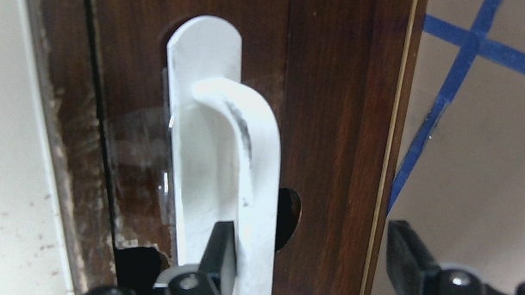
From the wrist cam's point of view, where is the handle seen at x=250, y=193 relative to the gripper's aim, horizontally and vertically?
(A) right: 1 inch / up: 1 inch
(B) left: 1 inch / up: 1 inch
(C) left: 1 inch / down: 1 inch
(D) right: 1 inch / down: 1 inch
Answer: (B) left: 1 inch / up: 1 inch
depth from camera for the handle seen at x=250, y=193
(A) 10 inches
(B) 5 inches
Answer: (B) 5 inches
